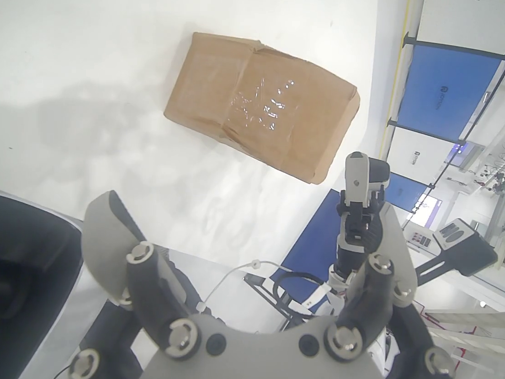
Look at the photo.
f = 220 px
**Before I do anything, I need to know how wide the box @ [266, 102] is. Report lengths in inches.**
2.9 in

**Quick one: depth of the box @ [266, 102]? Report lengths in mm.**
158 mm

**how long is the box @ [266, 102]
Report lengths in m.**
0.150 m

